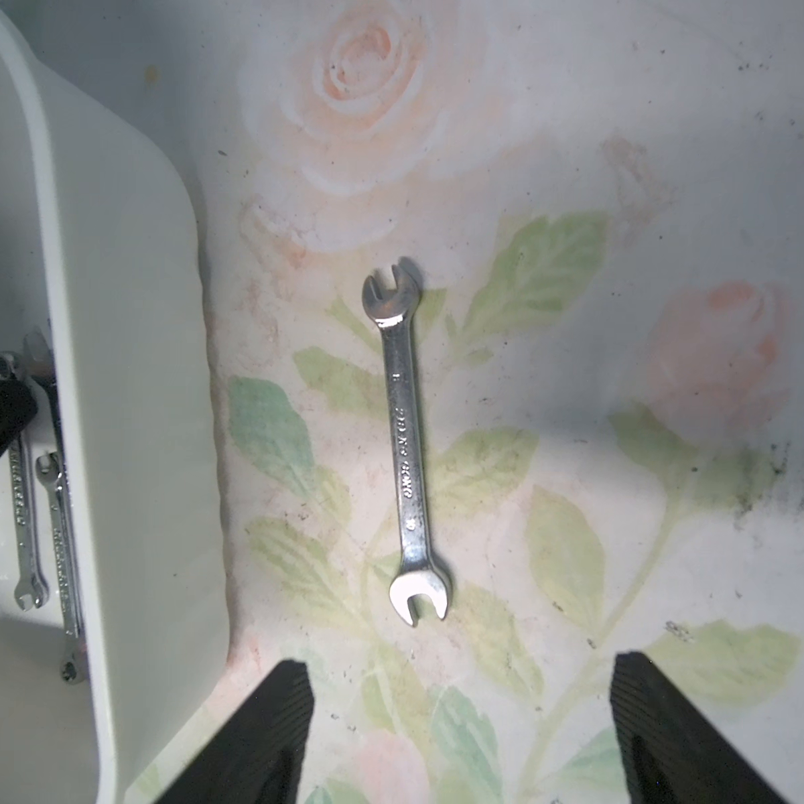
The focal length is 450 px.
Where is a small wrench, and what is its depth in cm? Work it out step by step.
Location: (391, 308)
Edge pixels: (392, 293), (419, 595)
Size in pixels = √((419 - 392)² + (595 - 293)²) = 303 px
Real size ≈ 10.4 cm
Distance from the camera = focal length · real size / size in pixels = 450 · 10.4 / 303 = 15.4 cm
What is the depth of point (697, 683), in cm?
15.4
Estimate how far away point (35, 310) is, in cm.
19.8
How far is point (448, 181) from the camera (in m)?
0.156
